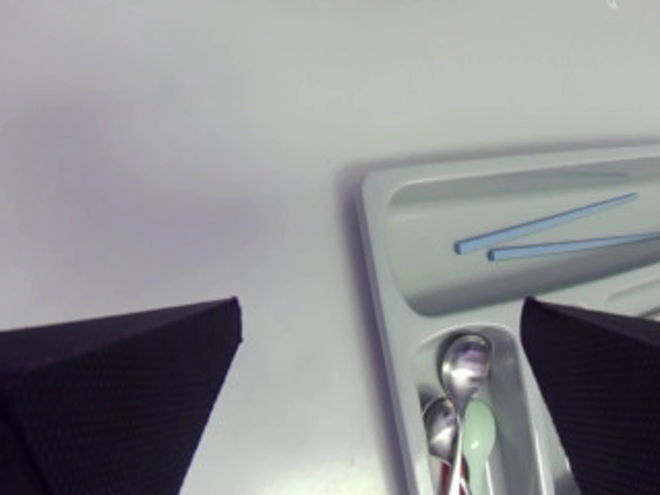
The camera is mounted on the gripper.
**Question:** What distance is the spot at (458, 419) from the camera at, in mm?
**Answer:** Around 249 mm.

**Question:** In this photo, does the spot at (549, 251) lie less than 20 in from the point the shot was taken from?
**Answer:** Yes.

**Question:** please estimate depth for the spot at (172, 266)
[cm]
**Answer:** Around 25.0 cm.

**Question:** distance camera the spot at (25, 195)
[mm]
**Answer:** Around 239 mm.

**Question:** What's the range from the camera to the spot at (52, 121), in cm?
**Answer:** Around 25.1 cm.

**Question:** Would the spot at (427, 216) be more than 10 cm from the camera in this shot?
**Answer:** Yes.

